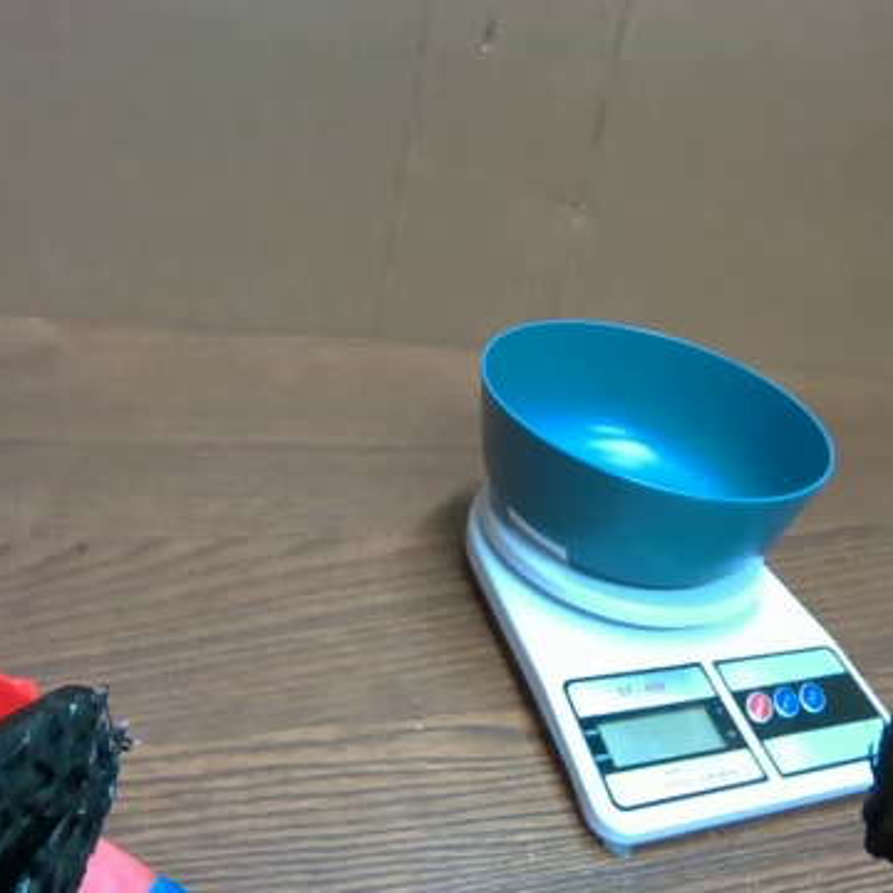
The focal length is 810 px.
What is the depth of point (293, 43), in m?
0.510
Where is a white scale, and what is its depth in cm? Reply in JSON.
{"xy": [713, 710], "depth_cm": 32.5}
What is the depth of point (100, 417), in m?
0.449
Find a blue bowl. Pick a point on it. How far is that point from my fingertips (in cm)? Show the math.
Where the fingertips would meet: at (500, 734), depth ≈ 9.5 cm
Blue bowl: at (658, 457), depth ≈ 45.1 cm
Forward = object depth − fingertip depth = 45.1 − 9.5 = 35.6 cm
Right of the fingertips ≈ 8.4 cm
Down from the fingertips ≈ -2.9 cm
Total distance = √(forward² + right² + down²) = √(35.6² + 8.4² + (-2.9)²) = 36.7 cm
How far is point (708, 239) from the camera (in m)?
0.682
